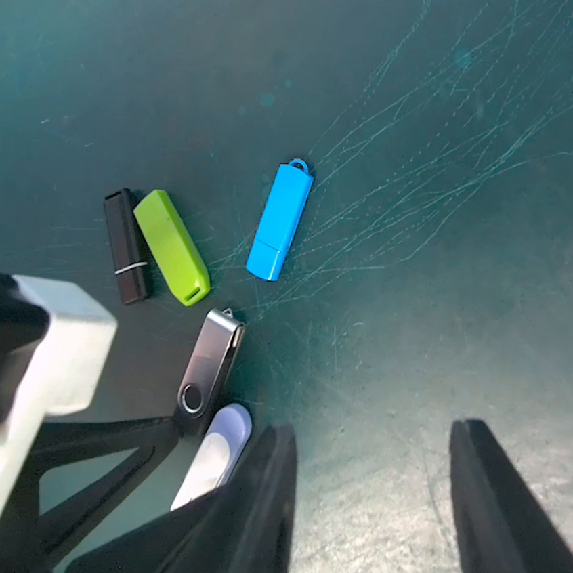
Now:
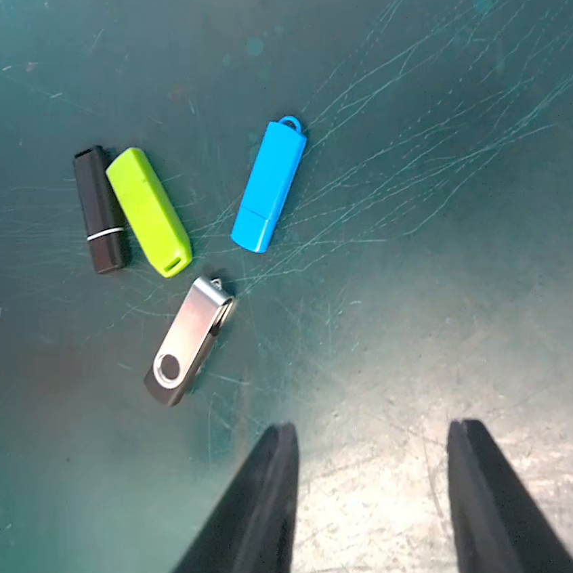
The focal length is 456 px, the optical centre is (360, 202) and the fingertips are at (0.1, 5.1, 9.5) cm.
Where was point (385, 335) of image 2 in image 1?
[385, 353]
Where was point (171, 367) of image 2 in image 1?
[193, 397]
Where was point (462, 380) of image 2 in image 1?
[456, 392]
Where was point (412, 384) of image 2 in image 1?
[411, 398]
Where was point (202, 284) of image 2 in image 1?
[215, 315]
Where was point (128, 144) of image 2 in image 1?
[153, 186]
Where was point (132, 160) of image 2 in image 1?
[157, 201]
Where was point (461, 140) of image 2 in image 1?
[448, 176]
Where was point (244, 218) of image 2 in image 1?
[258, 250]
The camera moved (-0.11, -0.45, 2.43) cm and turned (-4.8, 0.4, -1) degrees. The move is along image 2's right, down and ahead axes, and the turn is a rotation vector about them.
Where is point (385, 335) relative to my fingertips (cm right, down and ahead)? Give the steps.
In image 1: (385, 353)
Lens distortion: small, but non-square pixels can throw off triangulation
Depth by eye ≈ 18.6 cm
Right of the camera ≈ 1.0 cm
Down from the camera ≈ 5.1 cm
From the fingertips = (right, down, depth) - fingertips = (1.0, 5.1, 18.6) - (0.1, 5.1, 9.5) = (0.9, 0.0, 9.1) cm
Would closing now pinch that exact spot? no
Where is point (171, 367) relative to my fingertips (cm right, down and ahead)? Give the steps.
In image 1: (193, 397)
Lens distortion: small, but non-square pixels can throw off triangulation
Depth by eye ≈ 20.5 cm
Right of the camera ≈ -8.5 cm
Down from the camera ≈ 6.9 cm
From the fingertips = (right, down, depth) - fingertips = (-8.5, 6.9, 20.5) - (0.1, 5.1, 9.5) = (-8.6, 1.8, 11.0) cm
Would closing now pinch that exact spot? no
